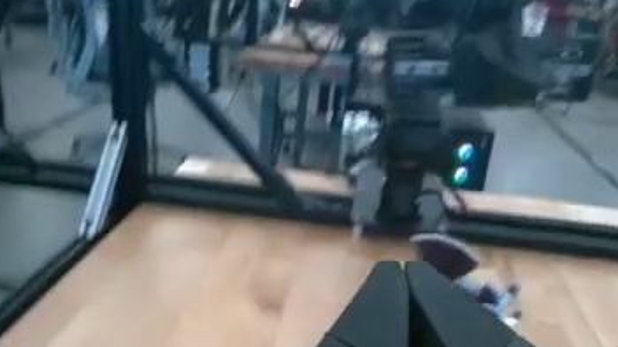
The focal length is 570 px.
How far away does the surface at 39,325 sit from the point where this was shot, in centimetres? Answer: about 53.4 centimetres
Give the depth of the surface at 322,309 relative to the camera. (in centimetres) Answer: about 60.4 centimetres
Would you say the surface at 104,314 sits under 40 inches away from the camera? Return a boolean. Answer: true
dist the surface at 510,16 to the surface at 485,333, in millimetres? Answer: about 470 millimetres
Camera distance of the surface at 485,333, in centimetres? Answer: about 7.3 centimetres
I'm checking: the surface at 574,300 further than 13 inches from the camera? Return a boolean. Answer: true
